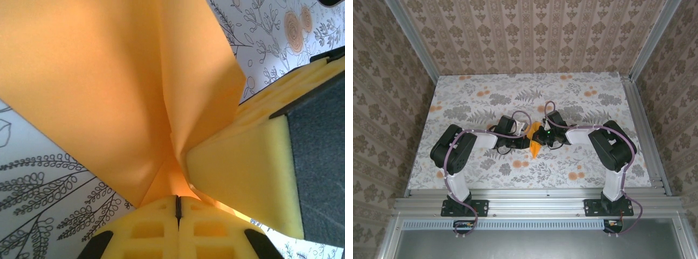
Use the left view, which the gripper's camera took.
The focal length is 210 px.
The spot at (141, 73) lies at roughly 91 mm from the camera.
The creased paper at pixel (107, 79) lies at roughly 82 mm from the camera.
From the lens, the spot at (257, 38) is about 153 mm away.
